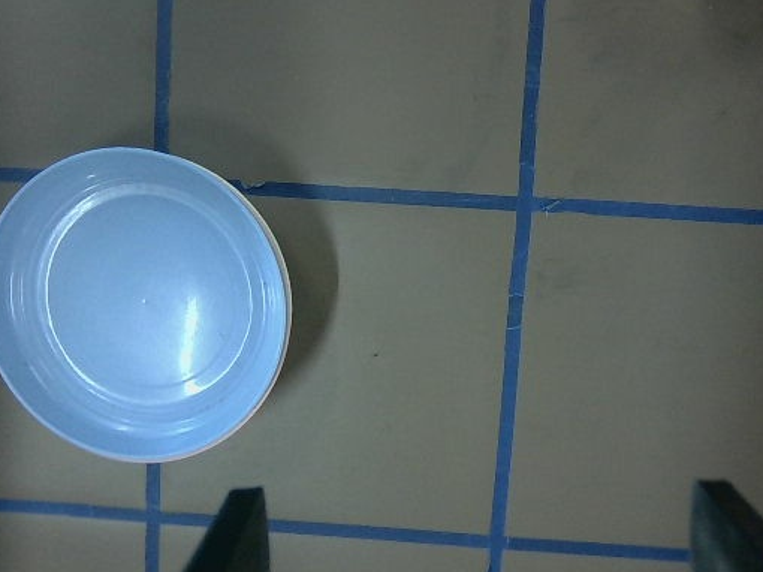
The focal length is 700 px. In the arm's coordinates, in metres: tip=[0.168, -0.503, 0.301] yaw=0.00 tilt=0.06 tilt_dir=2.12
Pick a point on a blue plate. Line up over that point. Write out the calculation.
Blue plate: at (136, 289)
Where the gripper would land: (457, 306)
Offset right in the image ≈ -0.219 m
Offset up in the image ≈ 0.015 m
Image right, in the arm's axes = (cos(yaw), sin(yaw)) = (cos(0.00), sin(0.00)) = (1.000, 0.000)
Image up, in the arm's axes = (-sin(yaw), cos(yaw)) = (0.000, 1.000)
Move = offset right × image right + offset up × image up = -0.219 × (1.000, 0.000) + 0.015 × (0.000, 1.000) = (-0.219, 0.015) m
Goal = tip + move = (0.168, -0.503) + (-0.219, 0.015) = (-0.051, -0.488) m
Length of the move = √((-0.219)² + 0.015²) = 0.220 m
Lined up to begin with (within 0.02 m)? 0.220 ≥ 0.02, so no
